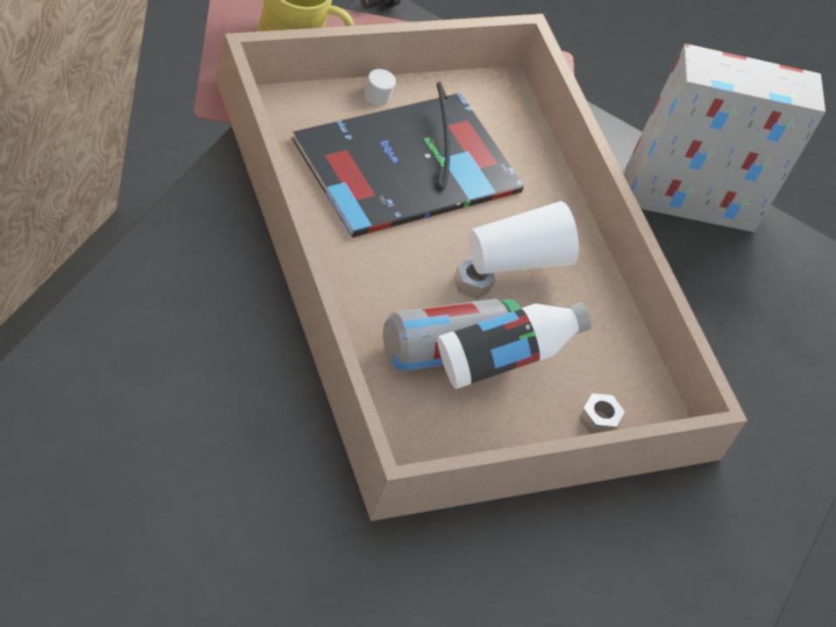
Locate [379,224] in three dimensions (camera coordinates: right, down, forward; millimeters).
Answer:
(-43, -99, 1935)

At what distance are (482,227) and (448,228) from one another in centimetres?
8.7

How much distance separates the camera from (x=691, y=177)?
2020 millimetres

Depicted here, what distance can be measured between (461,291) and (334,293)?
0.14 m

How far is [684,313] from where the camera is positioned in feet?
6.16

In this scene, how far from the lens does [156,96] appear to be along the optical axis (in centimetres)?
296.5

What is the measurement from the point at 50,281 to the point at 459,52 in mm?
877

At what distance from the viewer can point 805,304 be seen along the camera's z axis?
2.03 m

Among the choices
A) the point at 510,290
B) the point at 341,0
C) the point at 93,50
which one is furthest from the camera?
the point at 341,0

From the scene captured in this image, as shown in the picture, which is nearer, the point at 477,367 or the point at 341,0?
the point at 477,367

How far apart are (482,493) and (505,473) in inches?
1.44

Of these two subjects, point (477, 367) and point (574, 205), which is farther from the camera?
point (574, 205)

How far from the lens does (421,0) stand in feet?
10.73

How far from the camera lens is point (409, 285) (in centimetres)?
190.7

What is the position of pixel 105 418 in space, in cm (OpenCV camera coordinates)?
(-30.6, 10.3, 171.8)

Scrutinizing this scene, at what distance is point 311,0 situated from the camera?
6.817 feet

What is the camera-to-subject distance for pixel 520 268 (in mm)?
1901
